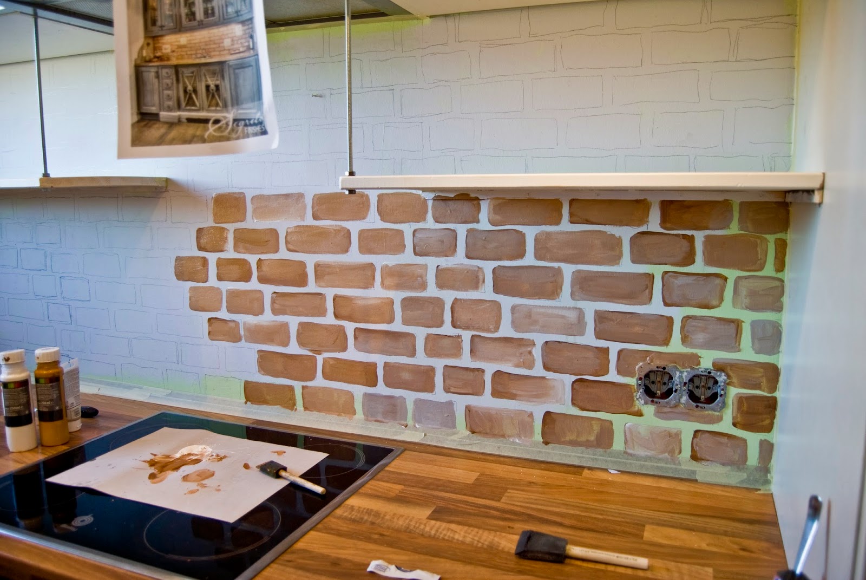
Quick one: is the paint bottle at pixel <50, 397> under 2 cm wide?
No.
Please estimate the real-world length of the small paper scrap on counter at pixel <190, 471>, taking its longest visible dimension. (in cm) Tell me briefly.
Somewhere around 38 cm.
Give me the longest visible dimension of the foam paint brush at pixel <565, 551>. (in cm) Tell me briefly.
Roughly 15 cm at its longest.
